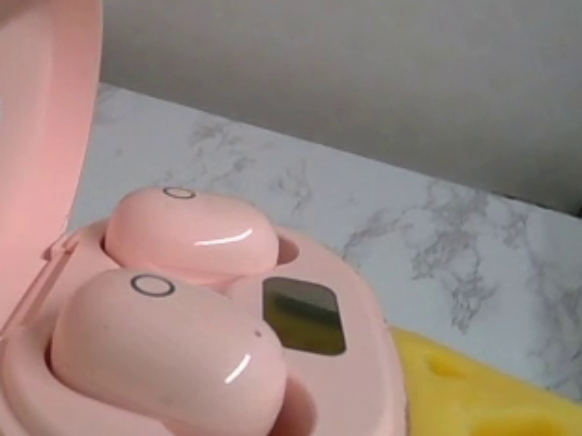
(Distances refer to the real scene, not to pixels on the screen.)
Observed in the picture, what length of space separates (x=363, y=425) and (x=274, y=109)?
730 millimetres

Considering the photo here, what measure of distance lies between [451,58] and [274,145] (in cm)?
18.5

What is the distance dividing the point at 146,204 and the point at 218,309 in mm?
25

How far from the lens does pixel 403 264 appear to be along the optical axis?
59.4cm

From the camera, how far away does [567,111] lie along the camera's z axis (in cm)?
70.3

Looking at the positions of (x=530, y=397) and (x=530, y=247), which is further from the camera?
(x=530, y=247)

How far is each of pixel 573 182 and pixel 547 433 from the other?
2.359 ft

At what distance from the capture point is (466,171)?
0.766 metres

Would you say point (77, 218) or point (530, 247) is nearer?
point (77, 218)

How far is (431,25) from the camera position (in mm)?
684

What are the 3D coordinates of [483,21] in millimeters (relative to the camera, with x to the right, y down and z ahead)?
(172, -177, 670)

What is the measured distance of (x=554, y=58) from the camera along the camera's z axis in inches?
26.58

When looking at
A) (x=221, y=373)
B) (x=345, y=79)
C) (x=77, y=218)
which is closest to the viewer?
(x=221, y=373)

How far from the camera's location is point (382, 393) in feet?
0.217

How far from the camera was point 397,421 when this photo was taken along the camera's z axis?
65 millimetres

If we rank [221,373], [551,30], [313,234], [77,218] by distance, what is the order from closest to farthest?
[221,373], [77,218], [313,234], [551,30]

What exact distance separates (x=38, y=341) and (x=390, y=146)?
72.2 centimetres

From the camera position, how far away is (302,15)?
71.0 centimetres

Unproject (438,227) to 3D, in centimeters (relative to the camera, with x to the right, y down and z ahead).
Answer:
(12.2, 0.6, 63.7)

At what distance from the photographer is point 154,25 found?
75.5cm

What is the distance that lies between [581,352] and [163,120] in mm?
400

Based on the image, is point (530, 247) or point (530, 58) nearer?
point (530, 247)

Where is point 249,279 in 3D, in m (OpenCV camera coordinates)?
(-0.005, 0.007, 0.082)
